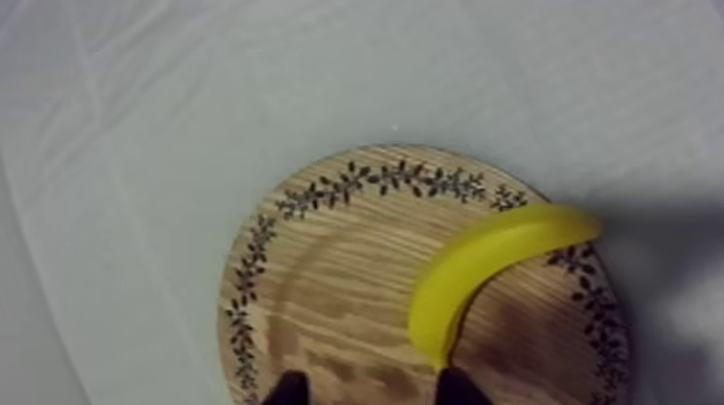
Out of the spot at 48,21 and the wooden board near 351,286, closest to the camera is the wooden board near 351,286.
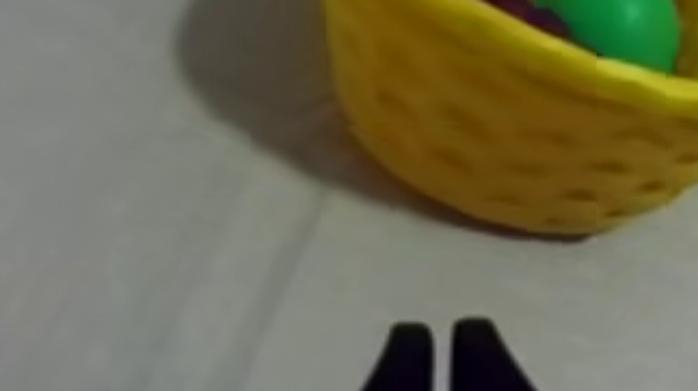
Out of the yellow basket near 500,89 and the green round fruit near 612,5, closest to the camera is the yellow basket.
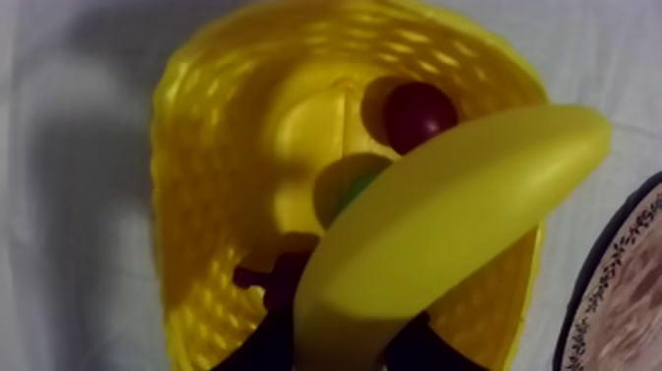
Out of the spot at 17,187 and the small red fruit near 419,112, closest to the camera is the small red fruit near 419,112.
